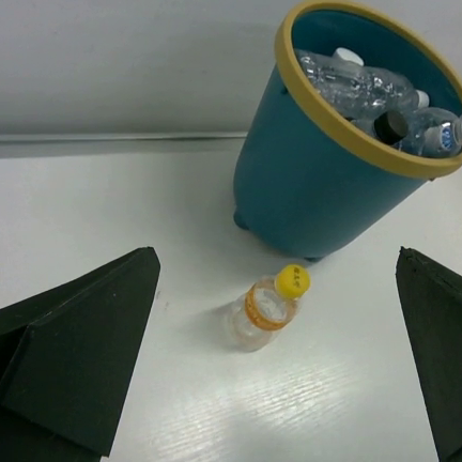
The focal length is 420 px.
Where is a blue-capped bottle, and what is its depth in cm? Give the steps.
Position in the image: (439, 135)
Endpoints: (443, 158), (448, 111)
Span in pixels = sqrt((448 - 443)^2 + (158 - 111)^2) = 47 px
Actual span: about 4.6 cm
Distance from the camera = focal length * actual span / span in pixels = 420 * 4.6 / 47 = 41.1 cm
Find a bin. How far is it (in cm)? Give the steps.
Position in the image: (314, 181)
Endpoints: (257, 109), (455, 169)
Span in pixels = sqrt((455 - 257)^2 + (169 - 109)^2) = 207 px
Actual span: about 22.3 cm
Distance from the camera = focal length * actual span / span in pixels = 420 * 22.3 / 207 = 45.2 cm
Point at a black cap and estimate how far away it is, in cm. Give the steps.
Position in the image: (390, 125)
Endpoints: (376, 136), (405, 119)
Span in pixels = sqrt((405 - 376)^2 + (136 - 119)^2) = 34 px
Actual span: about 3.3 cm
Distance from the camera = focal length * actual span / span in pixels = 420 * 3.3 / 34 = 40.8 cm
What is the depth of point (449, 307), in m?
0.10
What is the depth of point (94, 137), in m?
0.60
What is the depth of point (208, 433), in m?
0.44
